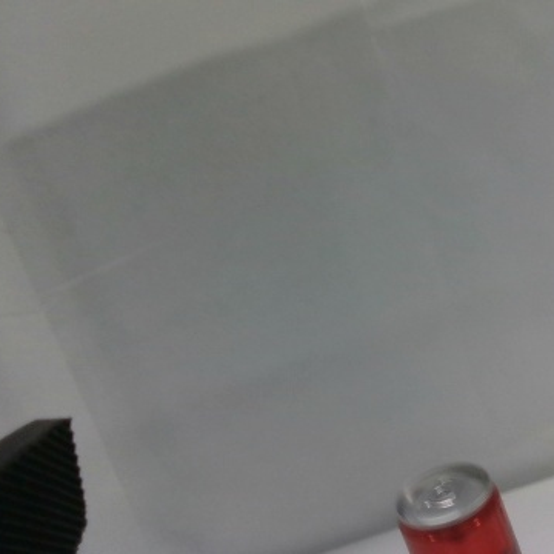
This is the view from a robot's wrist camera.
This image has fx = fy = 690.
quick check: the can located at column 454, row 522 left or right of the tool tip My answer: right.
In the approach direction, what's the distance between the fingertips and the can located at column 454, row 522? Close to 6.2 inches.
